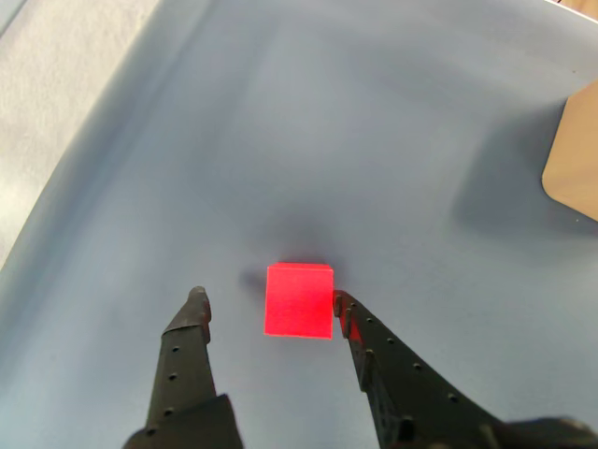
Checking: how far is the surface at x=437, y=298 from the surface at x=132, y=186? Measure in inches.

8.7

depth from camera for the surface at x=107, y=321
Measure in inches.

6.1

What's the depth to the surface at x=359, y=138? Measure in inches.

6.2

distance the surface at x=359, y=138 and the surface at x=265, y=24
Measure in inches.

4.0

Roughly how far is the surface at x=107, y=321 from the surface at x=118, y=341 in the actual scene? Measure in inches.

0.6

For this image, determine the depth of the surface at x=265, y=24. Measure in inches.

6.2

